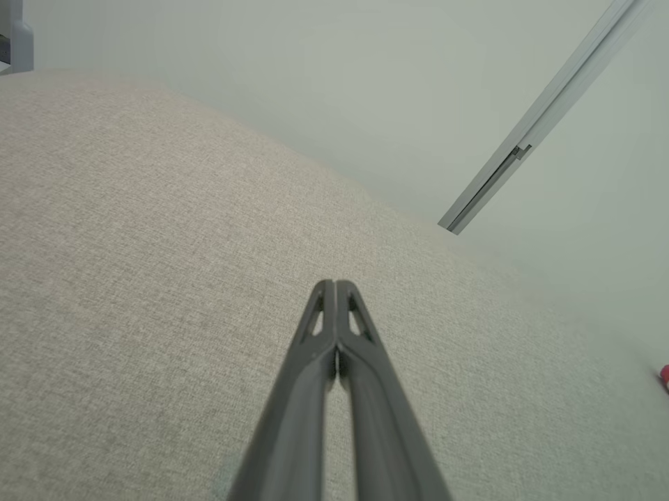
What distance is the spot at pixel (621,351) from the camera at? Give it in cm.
About 45.1 cm.

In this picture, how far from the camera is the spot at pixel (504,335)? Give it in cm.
About 32.3 cm.

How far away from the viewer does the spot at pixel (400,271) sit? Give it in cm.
About 32.4 cm.

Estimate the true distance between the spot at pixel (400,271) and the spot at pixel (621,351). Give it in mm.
About 370 mm.

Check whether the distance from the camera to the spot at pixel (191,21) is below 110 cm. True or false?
True.

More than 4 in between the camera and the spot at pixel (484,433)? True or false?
True.

